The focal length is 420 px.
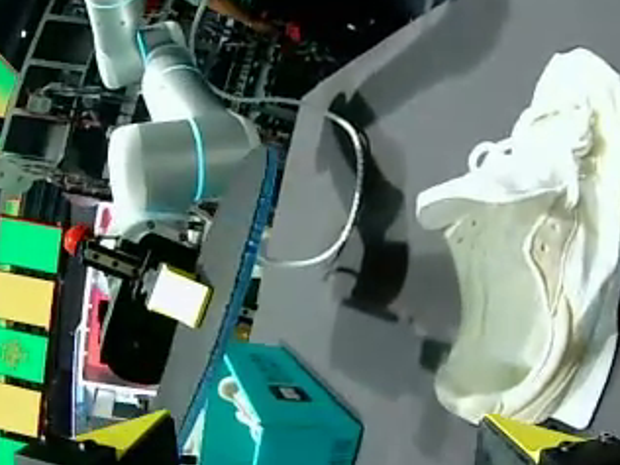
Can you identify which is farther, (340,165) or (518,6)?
(340,165)

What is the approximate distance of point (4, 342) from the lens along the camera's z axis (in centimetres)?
551.1

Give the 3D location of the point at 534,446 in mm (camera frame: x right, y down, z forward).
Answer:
(51, 49, 76)

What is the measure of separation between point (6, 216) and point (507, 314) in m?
7.410

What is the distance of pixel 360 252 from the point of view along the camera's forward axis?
611mm

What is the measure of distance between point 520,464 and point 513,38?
44.6 cm

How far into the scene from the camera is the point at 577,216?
203 mm

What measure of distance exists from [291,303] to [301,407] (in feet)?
1.039

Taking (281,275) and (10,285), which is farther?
(10,285)

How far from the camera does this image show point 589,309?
0.200 meters

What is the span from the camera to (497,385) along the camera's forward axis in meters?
0.224

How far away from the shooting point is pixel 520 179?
0.199m

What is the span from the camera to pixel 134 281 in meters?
0.268

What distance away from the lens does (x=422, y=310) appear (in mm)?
446

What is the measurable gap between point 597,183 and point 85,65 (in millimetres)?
2512

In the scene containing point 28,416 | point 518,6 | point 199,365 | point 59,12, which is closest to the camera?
point 199,365

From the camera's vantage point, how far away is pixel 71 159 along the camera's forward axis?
2.266 m

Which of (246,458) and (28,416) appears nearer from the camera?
(246,458)

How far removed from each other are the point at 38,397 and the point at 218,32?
21.707 ft

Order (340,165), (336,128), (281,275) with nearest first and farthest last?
(340,165) < (336,128) < (281,275)

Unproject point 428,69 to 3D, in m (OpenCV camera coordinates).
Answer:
(0.160, -0.231, 0.533)

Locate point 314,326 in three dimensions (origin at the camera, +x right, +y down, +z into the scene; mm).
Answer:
(7, 162, 706)

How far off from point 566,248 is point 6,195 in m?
7.499
